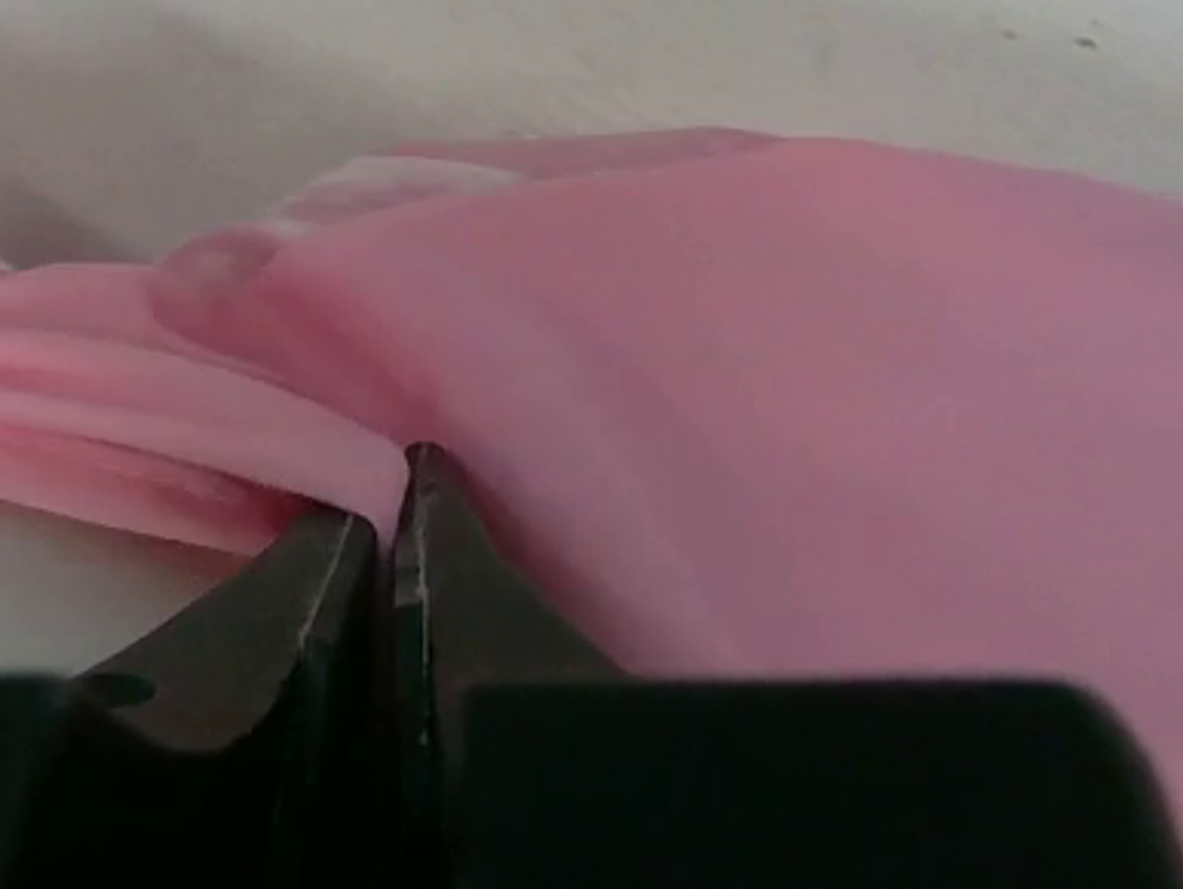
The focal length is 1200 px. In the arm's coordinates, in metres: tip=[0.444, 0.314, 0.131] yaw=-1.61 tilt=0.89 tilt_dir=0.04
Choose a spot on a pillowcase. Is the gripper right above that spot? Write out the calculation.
Pillowcase: pixel (847, 415)
Where the gripper would land: (472, 415)
Gap right in the picture: about 0.068 m
Gap up in the picture: about 0.004 m
Picture right, in the arm's axes = (cos(yaw), sin(yaw)) = (cos(-1.61), sin(-1.61)) = (-0.039, -0.999)
Picture up, in the arm's axes = (-sin(yaw), cos(yaw)) = (0.999, -0.039)
Move = gap right * picture right + gap up * picture up = 0.068 * (-0.039, -0.999) + 0.004 * (0.999, -0.039) = (0.001, -0.068) m
New position = tip + move = (0.444, 0.314) + (0.001, -0.068) = (0.445, 0.246) m
Length of the move = sqrt(0.001^2 + (-0.068)^2) = 0.068 m
Lined up (within 0.02 m)? 0.068 >= 0.02, so no
